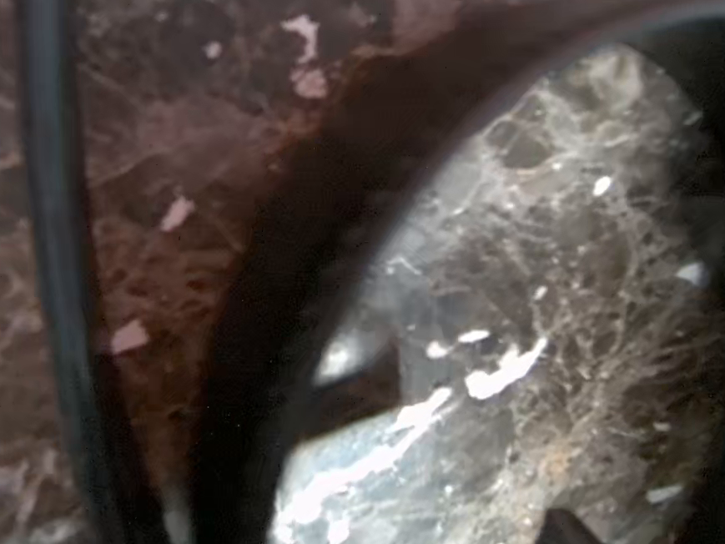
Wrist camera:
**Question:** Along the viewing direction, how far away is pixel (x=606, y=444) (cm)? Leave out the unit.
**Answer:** 14.9

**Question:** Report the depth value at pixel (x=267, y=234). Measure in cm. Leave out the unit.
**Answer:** 9.1

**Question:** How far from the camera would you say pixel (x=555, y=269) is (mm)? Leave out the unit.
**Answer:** 124

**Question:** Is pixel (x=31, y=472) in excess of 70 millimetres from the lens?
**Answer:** yes

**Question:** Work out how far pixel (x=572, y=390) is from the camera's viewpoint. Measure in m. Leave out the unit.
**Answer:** 0.138

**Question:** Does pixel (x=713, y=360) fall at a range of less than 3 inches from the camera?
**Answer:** no

